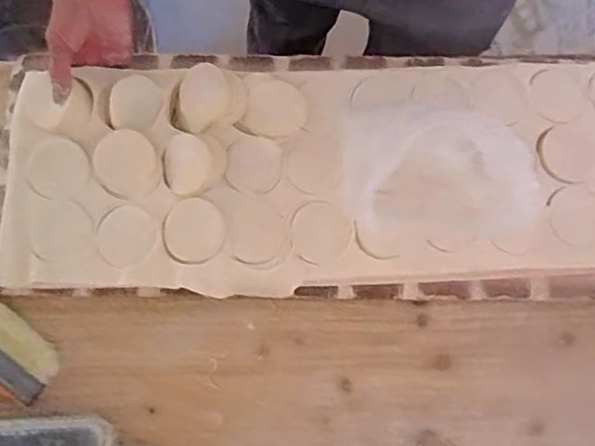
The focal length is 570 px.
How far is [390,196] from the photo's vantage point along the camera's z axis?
24.00 inches

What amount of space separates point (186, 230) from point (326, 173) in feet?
0.53

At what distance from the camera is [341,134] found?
0.62 meters

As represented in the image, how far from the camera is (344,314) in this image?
24.71 inches

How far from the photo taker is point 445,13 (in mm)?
660

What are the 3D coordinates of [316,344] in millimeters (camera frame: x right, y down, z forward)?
(19, 126, 620)

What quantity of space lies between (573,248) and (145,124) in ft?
1.55

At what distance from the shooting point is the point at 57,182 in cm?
59.5

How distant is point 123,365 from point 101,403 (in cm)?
4.2

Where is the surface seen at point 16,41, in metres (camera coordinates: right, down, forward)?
(-0.574, -0.370, 1.111)

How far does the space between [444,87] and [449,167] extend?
0.337ft

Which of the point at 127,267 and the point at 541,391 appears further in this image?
the point at 541,391

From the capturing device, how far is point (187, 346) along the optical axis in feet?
2.02

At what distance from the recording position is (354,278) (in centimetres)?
60.4

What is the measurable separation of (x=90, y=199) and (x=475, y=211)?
40.6 centimetres

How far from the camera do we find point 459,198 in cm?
61.3

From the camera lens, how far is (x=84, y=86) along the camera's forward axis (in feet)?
1.94

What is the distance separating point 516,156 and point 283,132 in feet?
0.84

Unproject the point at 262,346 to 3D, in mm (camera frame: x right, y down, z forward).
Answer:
(-38, 129, 619)
